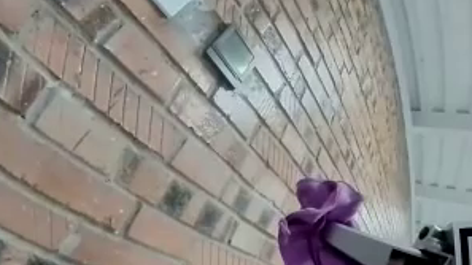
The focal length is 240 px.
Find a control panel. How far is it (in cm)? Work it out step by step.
Pixel: (231, 57)
Edges: (215, 36), (247, 74)
Size in pixels = sqrt((247 - 215)^2 + (74 - 36)^2) = 50 px
Real size: about 8.6 cm
Depth = focal length * real size / size in pixels = 240 * 8.6 / 50 = 41.3 cm
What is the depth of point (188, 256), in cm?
38.5
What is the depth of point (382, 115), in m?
1.109
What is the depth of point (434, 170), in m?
2.237
